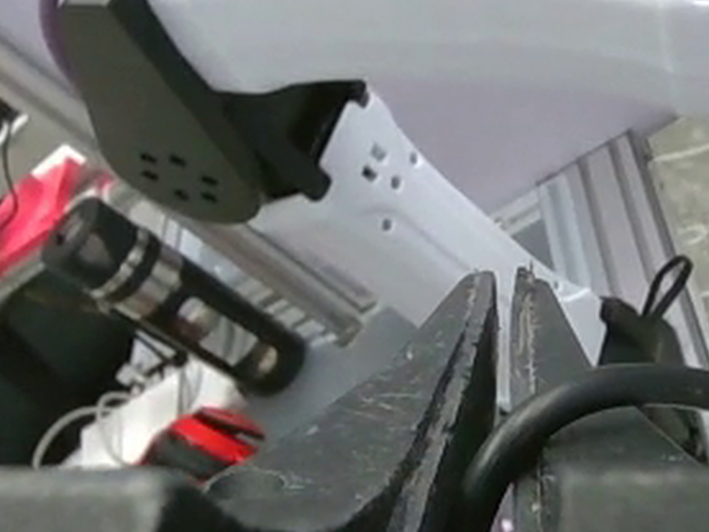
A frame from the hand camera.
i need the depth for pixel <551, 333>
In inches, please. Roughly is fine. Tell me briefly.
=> From the lens, pixel <551, 333> is about 5 in away.
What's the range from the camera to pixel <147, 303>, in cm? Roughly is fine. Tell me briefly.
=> From the viewpoint of this photo, pixel <147, 303> is 84 cm away.
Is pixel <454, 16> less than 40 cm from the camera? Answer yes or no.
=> yes
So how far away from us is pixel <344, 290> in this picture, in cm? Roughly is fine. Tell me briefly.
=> Relative to the camera, pixel <344, 290> sits at a depth of 93 cm.
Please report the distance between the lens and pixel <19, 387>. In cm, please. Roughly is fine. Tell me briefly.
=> The z-distance from the camera to pixel <19, 387> is 172 cm.
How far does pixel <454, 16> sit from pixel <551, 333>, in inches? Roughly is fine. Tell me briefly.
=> Taking depth into account, pixel <551, 333> and pixel <454, 16> are 7 in apart.
